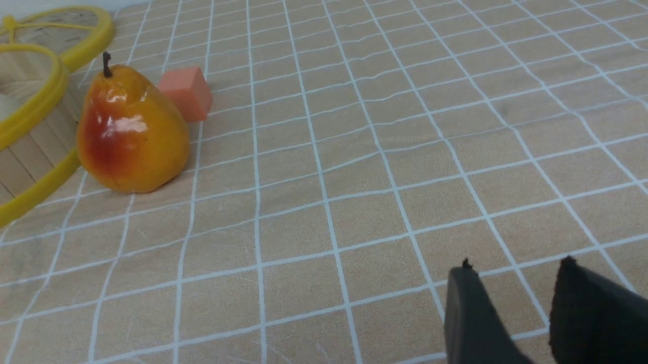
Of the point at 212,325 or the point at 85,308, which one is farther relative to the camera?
the point at 85,308

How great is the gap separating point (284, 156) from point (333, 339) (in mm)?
163

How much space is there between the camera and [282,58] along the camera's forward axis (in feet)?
1.569

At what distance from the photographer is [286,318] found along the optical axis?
0.251 metres

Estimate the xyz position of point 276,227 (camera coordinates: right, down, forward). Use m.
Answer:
(-0.038, 0.025, 0.303)

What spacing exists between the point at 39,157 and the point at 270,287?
0.232 metres

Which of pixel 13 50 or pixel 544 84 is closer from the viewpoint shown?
pixel 544 84

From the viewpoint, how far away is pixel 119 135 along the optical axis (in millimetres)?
316

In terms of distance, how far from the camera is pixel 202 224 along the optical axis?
0.319m

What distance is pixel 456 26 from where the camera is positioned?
461 millimetres

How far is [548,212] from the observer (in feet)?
0.890

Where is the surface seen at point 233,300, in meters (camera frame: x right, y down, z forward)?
(-0.058, 0.064, 0.267)

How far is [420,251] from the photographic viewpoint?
0.878 feet

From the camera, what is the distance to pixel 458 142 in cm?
33.1

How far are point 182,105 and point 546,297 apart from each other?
0.319 meters

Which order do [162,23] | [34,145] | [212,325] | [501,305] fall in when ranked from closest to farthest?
[501,305], [212,325], [34,145], [162,23]

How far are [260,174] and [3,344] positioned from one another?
0.191 metres

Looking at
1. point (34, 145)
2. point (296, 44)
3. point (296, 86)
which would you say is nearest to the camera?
point (34, 145)

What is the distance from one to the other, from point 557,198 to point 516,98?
0.112 metres

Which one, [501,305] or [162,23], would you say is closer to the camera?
[501,305]

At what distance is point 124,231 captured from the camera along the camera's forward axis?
1.077 ft

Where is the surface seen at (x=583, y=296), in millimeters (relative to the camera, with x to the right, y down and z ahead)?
(56, 24, 103)

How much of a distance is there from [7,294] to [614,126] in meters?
0.423
